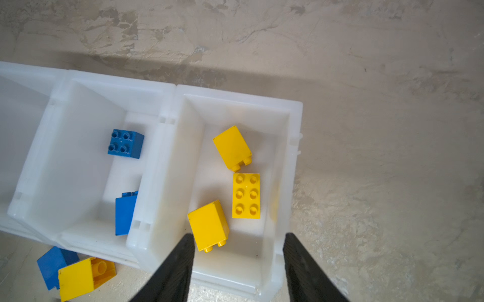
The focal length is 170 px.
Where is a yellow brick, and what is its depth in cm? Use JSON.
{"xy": [246, 192], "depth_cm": 19.7}
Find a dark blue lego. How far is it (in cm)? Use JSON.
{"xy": [126, 141], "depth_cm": 22.0}
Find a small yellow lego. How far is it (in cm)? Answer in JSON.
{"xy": [207, 219], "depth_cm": 18.3}
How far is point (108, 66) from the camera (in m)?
0.271
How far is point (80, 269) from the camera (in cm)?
18.9
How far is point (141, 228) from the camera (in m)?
0.143
